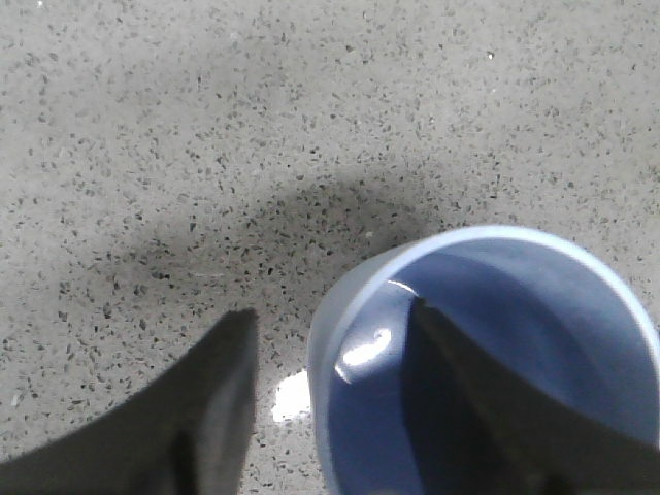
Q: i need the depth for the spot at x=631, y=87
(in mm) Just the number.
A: 235
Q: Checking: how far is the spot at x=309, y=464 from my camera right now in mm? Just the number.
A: 200
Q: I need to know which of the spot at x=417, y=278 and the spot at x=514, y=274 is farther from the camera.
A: spot at x=417, y=278
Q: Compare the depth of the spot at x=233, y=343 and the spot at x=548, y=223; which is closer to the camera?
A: spot at x=233, y=343
